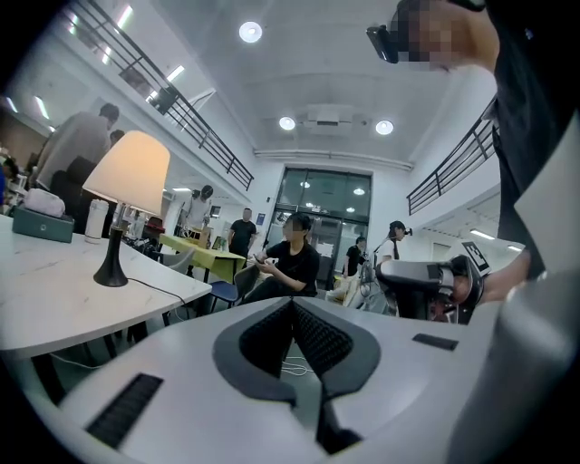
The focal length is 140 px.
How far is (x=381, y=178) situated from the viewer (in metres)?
4.149

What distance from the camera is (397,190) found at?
3952 millimetres

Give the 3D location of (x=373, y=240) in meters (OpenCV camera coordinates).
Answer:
(2.564, 0.256, 3.855)

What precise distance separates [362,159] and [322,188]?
5.810 feet

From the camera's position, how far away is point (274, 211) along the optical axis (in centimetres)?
493.4

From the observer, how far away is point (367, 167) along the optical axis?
14.149ft

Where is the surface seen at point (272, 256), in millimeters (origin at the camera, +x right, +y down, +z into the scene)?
(-178, 230, 1309)

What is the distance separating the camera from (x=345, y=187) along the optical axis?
4685mm

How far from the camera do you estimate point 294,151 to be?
454.8cm

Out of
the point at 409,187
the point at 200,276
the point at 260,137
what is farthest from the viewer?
the point at 260,137

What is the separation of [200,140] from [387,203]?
5.823m

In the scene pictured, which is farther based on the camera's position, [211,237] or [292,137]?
[292,137]

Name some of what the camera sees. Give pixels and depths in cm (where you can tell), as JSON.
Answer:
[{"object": "yellow-green table", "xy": [194, 249], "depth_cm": 100.8}, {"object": "green box", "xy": [38, 224]}]

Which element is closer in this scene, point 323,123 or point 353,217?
point 323,123

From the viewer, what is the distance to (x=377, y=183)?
4.156 meters

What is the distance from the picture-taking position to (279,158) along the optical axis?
494.3 cm

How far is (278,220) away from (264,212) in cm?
59.0

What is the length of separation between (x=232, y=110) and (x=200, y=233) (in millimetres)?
4119
